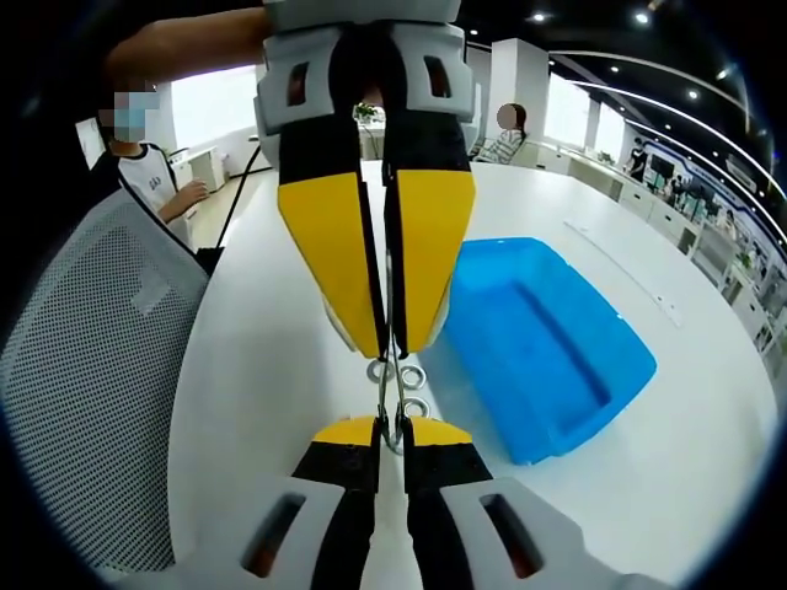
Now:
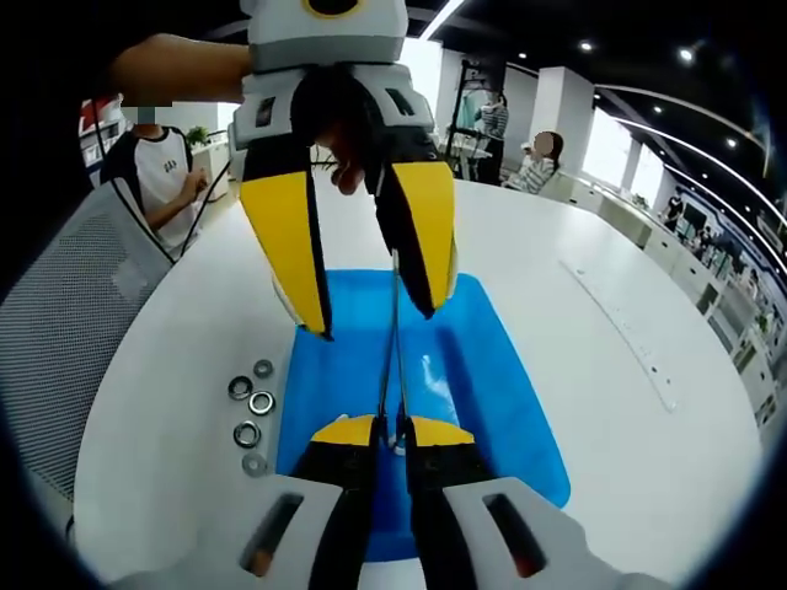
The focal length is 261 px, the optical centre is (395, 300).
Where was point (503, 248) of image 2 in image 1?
[520, 218]
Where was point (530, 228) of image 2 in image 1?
[530, 197]
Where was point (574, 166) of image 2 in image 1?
[537, 132]
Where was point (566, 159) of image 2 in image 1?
[530, 127]
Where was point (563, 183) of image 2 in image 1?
[529, 150]
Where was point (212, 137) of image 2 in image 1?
[173, 156]
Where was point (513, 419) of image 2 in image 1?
[600, 332]
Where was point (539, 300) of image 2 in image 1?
[564, 256]
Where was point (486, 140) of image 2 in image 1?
hidden
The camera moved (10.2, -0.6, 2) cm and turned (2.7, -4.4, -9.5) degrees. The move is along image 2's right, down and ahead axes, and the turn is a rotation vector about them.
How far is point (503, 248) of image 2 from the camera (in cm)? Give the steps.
Match in image 1: (520, 218)
Lens distortion: too large to triangulate
Estimated depth ≈ 36.0 cm
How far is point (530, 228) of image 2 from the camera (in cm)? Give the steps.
Match in image 1: (530, 197)
Lens distortion: too large to triangulate
Estimated depth ≈ 45.8 cm
